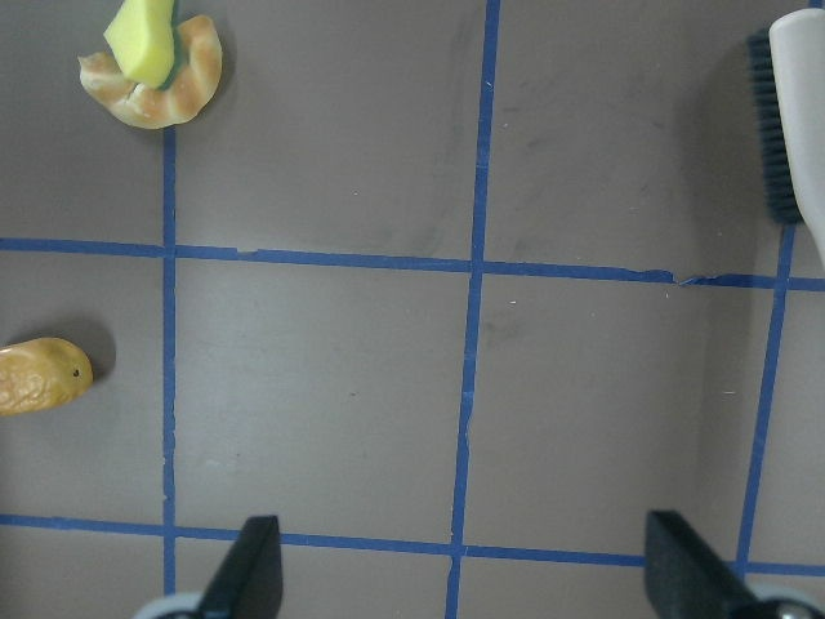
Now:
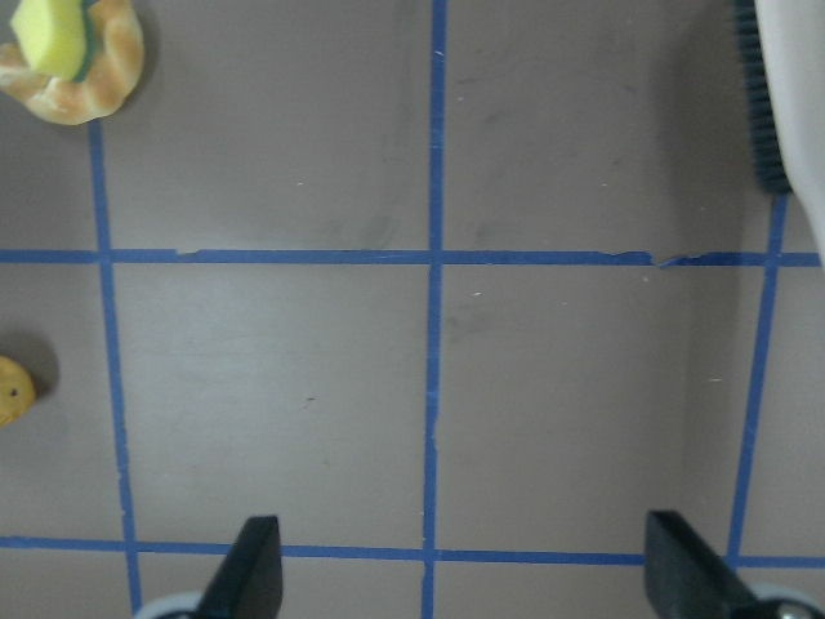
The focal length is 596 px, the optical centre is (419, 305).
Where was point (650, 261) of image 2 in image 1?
[671, 279]
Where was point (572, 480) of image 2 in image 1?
[593, 481]
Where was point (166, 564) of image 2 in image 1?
[201, 550]
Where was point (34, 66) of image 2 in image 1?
[127, 72]
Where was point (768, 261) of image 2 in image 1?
[778, 284]
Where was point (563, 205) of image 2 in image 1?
[595, 225]
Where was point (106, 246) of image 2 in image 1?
[171, 242]
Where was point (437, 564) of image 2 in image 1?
[463, 559]
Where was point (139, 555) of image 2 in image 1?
[177, 540]
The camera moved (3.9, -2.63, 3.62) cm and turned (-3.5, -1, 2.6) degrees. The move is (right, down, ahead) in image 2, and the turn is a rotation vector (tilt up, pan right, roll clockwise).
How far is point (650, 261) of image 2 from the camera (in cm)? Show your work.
Match in image 1: (671, 279)
Lens distortion: small
Corrected for the turn = (671, 279) rotated by (3.5, 1, -2.6) degrees = (682, 230)
Disparity in x = 682 − 650 = 32 px
Pixels from centre = 682 − 419 = 263 px
Depth = (focal length × move right − pixels from centre × move ahead) / disparity = (596 × 3.9 − 263 × 3.62) / 32 = (2324.4 − 952.06) / 32 = 1372.34 / 32 = 42.9 cm
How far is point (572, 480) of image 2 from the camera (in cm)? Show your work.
Match in image 1: (593, 481)
Lens distortion: small
Corrected for the turn = (593, 481) rotated by (3.5, 1, -2.6) degrees = (608, 435)
Disparity in y = 435 − 480 = -45 px
Pixels from centre = 435 − 305 = 130 px
Depth = (focal length × move down − pixels from centre × move ahead) / disparity = (596 × (-2.63) − 130 × 3.62) / (-45) = (-1567.48 − 470.6) / (-45) = -2038.08 / (-45) = 45.3 cm
